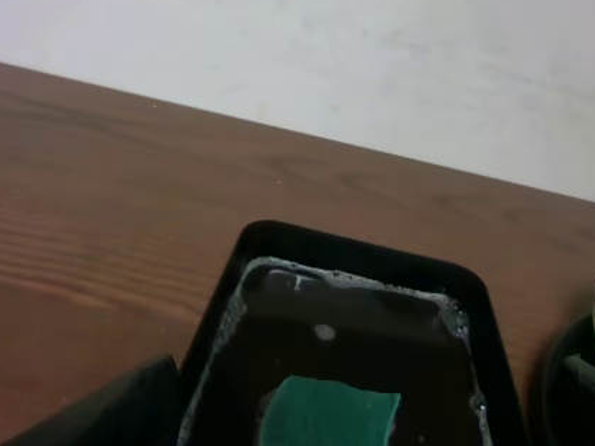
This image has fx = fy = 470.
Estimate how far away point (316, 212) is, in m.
0.445
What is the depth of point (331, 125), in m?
0.577
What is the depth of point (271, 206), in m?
0.431
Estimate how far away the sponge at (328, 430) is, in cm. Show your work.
True span ≈ 7.0 cm
Endpoints: (260, 421), (386, 439)
Span in the image = √((386 - 260)² + (439 - 421)²) = 127 px
Distance from the camera = focal length · true span / span in the image = 470 · 7.0 / 127 = 25.9 cm
